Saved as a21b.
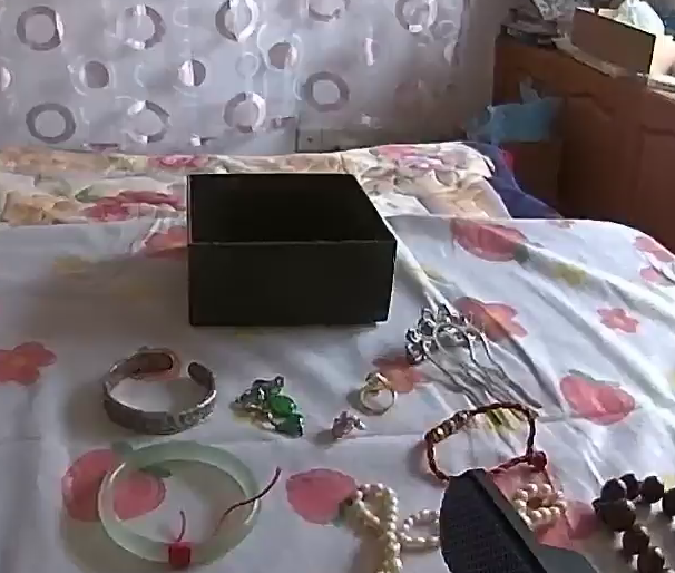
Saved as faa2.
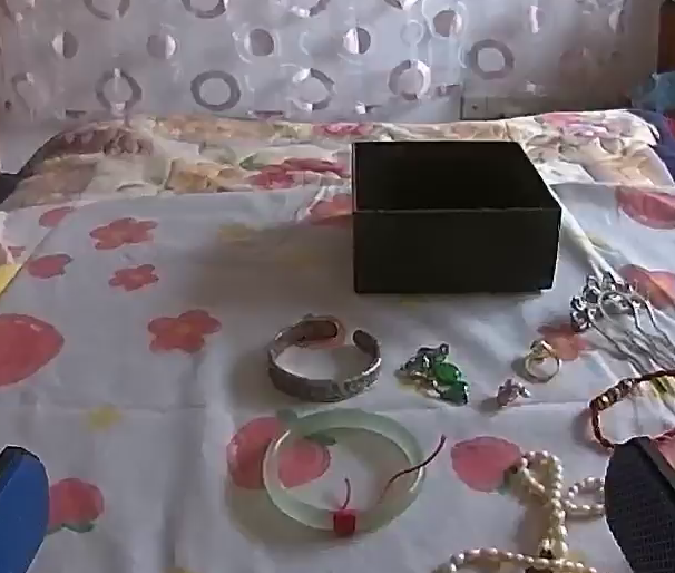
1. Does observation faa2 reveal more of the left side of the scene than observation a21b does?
yes
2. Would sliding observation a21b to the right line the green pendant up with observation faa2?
yes
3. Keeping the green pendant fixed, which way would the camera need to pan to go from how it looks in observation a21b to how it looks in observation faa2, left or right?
left
